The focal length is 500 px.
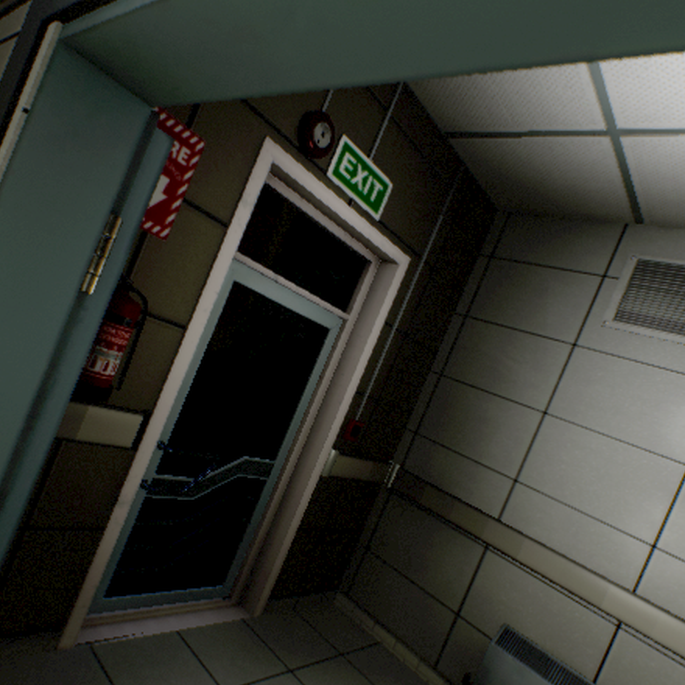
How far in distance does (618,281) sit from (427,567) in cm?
231

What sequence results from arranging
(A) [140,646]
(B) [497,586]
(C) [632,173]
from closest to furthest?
(A) [140,646]
(C) [632,173]
(B) [497,586]

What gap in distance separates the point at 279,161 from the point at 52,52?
1478 mm

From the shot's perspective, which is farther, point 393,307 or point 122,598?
point 393,307

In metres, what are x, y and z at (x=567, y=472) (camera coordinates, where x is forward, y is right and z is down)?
(3.14, 1.40, 0.82)

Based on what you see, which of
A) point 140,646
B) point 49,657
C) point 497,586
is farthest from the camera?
point 497,586

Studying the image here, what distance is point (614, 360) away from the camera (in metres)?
3.19

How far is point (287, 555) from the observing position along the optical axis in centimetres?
323

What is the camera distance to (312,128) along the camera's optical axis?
240cm

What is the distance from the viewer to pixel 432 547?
3485 mm

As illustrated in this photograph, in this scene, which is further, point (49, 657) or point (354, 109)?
point (354, 109)

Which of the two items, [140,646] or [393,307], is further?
[393,307]

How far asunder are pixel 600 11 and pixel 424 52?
190 millimetres

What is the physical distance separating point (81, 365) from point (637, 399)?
3.05m

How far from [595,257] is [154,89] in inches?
126

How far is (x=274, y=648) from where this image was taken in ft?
9.41

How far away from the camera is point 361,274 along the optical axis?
3.28m

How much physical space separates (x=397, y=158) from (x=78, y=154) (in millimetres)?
2269

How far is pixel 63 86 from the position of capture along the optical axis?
0.97 meters

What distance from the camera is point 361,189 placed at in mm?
2824

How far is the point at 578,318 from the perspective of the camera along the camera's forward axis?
3.39 metres

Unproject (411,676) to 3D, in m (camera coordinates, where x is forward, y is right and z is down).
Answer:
(3.20, 0.46, 2.23)

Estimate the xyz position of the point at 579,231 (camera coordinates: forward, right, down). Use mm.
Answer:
(3565, 1627, -752)
